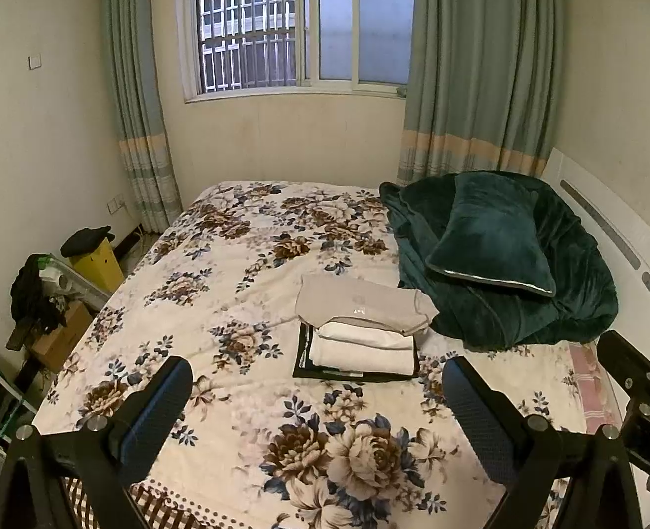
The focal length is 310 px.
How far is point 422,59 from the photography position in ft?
3.795

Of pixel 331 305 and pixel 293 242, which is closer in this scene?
pixel 331 305

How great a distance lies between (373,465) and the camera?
1.783ft

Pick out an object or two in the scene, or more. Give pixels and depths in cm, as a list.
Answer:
- bed (263, 250): 110.9 cm
- green blanket (560, 288): 70.6 cm

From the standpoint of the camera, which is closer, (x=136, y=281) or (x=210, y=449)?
(x=210, y=449)

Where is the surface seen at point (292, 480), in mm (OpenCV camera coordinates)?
(-63, 449, 513)

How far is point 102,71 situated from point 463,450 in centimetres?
256.0

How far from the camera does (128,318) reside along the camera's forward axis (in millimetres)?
838

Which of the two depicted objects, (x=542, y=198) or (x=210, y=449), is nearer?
(x=210, y=449)

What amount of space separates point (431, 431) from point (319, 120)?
1541 millimetres

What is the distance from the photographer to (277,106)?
5.025 ft

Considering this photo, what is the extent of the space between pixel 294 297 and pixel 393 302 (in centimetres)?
34.6

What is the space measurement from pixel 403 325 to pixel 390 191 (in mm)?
797

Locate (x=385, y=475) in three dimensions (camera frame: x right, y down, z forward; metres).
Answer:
(0.134, 0.449, 0.526)

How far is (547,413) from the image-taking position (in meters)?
0.592

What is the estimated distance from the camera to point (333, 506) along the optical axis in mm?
467

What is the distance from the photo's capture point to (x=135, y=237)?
1.944 m

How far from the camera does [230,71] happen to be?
1.598m
